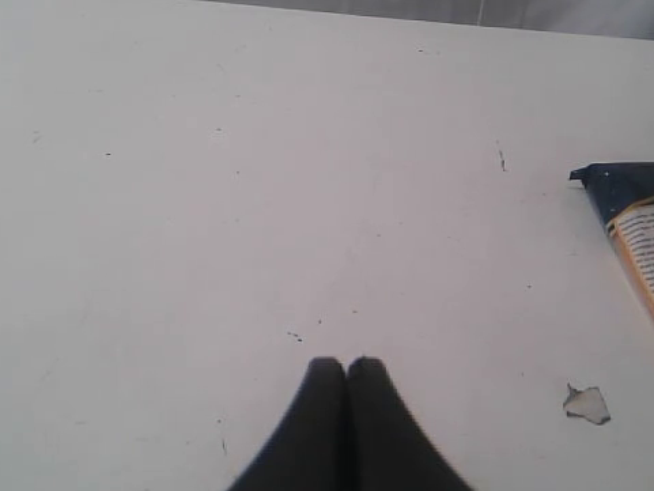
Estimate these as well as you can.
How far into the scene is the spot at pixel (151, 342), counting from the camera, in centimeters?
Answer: 32 cm
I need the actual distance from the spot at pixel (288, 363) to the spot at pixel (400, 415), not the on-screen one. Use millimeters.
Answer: 229 mm
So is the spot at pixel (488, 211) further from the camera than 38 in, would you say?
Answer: no
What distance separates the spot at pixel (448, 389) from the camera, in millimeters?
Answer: 313 mm
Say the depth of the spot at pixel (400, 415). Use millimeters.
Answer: 95 mm
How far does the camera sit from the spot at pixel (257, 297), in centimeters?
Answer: 35 cm
